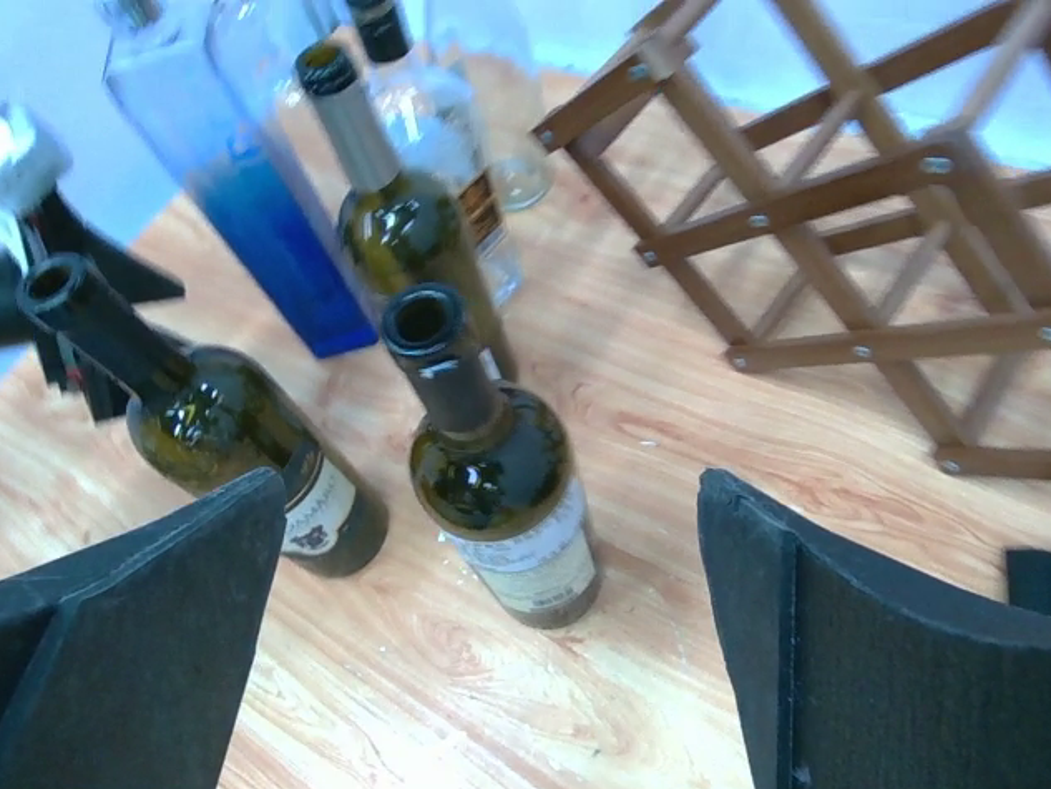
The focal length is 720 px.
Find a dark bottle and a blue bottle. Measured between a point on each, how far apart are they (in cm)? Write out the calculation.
Dark bottle: at (404, 228), depth: about 38.6 cm
Blue bottle: at (200, 108), depth: about 40.5 cm
Gap in the image plane: about 14.1 cm
Depth gap = 40.5 - 38.6 = 1.9 cm
Distance = sqrt(gap in the image plane^2 + depth gap^2) = sqrt(14.1^2 + 1.9^2) = 14.2 cm
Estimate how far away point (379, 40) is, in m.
0.40
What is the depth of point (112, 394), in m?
0.41
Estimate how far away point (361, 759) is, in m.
0.44
